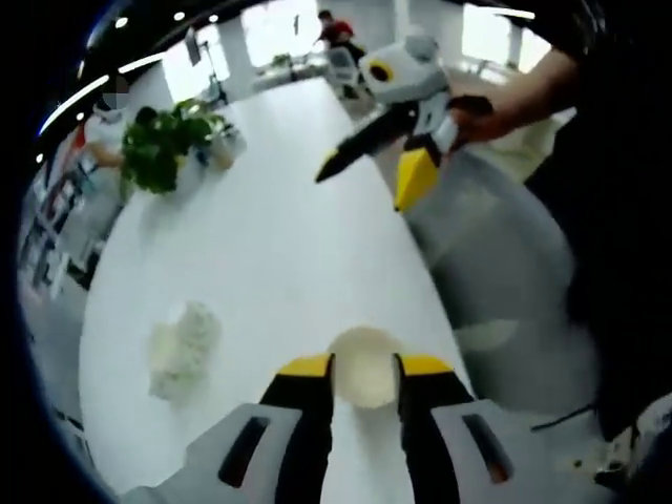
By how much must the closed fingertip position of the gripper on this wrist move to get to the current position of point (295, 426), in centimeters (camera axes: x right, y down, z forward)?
(-1.7, 0.0, -7.3)

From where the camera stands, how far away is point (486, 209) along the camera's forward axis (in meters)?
0.261

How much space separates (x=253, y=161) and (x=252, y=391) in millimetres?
597

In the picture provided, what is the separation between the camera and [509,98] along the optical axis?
163mm

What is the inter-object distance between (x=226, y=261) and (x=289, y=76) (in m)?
2.981

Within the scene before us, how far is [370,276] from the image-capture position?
33.0cm

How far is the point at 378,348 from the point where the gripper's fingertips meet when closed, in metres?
0.069

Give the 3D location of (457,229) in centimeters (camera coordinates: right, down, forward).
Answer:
(14.5, -4.3, 30.8)

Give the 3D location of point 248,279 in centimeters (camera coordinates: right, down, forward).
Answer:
(-18.7, 3.6, 34.3)

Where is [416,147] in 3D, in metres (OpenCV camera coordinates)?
(0.042, -0.081, 0.146)

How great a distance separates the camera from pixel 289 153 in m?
0.561

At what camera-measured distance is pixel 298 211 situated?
421mm

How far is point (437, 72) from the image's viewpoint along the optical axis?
0.495 ft

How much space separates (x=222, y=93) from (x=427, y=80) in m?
2.201

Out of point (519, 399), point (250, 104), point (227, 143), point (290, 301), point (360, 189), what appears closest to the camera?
point (519, 399)

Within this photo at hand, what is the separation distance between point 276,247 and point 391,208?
0.719ft

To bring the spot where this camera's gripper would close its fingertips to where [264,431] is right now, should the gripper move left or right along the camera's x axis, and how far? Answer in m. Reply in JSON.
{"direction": "left", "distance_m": 0.027}

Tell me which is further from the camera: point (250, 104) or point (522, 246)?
point (250, 104)

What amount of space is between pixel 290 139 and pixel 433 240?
56.1cm

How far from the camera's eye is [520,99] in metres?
0.161

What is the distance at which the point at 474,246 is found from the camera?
0.935ft

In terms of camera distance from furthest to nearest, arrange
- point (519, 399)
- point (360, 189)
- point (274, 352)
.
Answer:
point (360, 189) > point (274, 352) > point (519, 399)

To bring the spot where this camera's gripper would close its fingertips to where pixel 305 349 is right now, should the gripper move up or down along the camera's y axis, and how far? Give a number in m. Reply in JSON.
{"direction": "down", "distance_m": 0.071}

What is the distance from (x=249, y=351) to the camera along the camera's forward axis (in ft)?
0.903

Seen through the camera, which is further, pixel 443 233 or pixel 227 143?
pixel 227 143

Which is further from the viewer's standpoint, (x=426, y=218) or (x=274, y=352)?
(x=426, y=218)

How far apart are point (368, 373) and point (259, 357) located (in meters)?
0.181
